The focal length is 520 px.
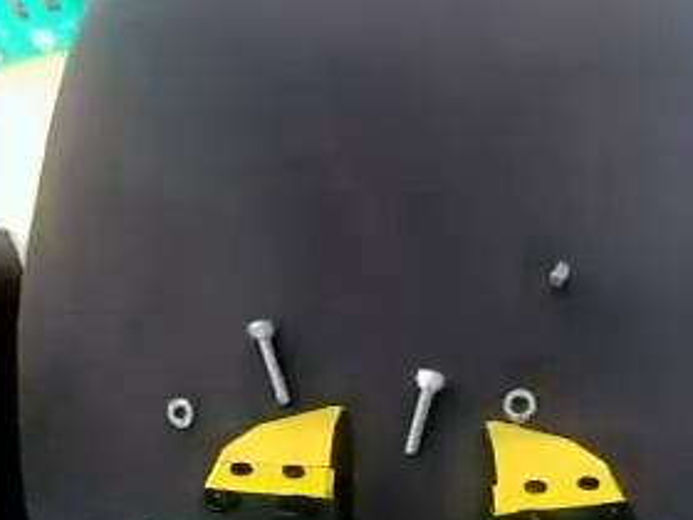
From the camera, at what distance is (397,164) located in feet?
0.564

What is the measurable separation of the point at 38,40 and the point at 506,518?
1426mm

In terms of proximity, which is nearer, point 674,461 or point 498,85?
point 674,461

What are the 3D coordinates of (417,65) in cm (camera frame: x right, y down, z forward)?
(2.5, -7.1, 18.2)

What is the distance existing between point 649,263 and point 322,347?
4.30 inches

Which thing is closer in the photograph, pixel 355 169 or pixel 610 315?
pixel 610 315

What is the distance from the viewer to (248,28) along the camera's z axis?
0.195 meters

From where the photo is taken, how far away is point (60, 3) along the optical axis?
994 mm

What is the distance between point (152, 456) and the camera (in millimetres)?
153

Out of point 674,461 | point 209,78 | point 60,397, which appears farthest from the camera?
point 209,78

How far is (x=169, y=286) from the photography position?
0.168 m

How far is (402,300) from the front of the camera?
0.160 m

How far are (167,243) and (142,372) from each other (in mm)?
44

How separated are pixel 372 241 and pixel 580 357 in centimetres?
7.5

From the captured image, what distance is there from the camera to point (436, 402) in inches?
5.92

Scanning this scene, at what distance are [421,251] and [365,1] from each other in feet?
0.352

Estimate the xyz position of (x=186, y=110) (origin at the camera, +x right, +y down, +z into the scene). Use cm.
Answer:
(-6.2, -5.4, 18.7)

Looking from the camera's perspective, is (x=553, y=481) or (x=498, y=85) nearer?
(x=553, y=481)

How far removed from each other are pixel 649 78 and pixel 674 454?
0.142 meters

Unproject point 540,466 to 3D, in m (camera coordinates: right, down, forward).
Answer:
(0.034, 0.039, 0.087)

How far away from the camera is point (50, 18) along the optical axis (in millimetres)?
1034

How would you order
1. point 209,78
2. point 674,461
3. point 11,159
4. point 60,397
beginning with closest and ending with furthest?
point 674,461, point 60,397, point 209,78, point 11,159

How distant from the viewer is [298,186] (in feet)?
0.569
